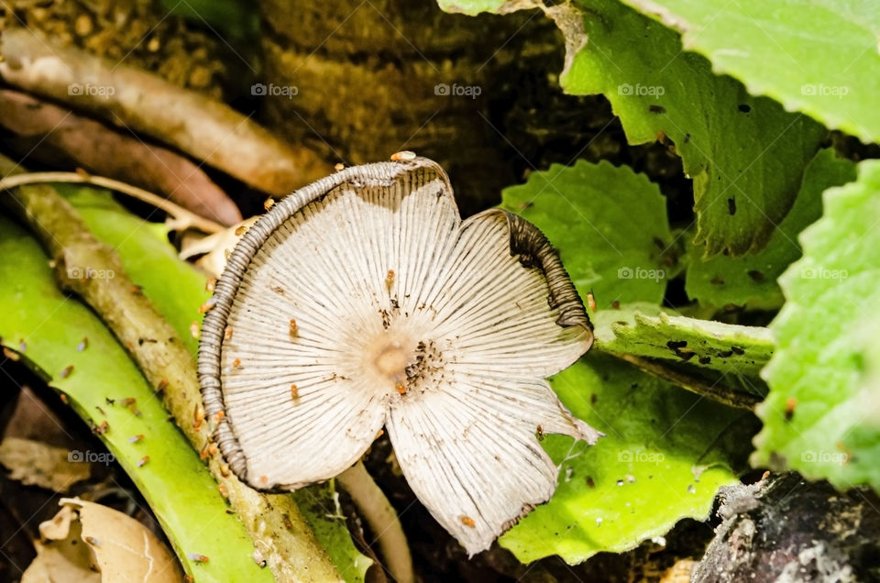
How far does the dead leaf at (214, 247) sit from the green leaf at (626, 463)?
Options: 0.06 metres | 0.12 metres | 0.04 metres | 0.09 metres
=> 0.09 metres
please estimate depth for the dead leaf at (214, 247)
Options: 0.23 metres | 0.11 metres
=> 0.23 metres
In this picture, how far from the camera is the green leaf at (626, 463)?
Options: 0.44 metres | 0.21 metres
=> 0.21 metres
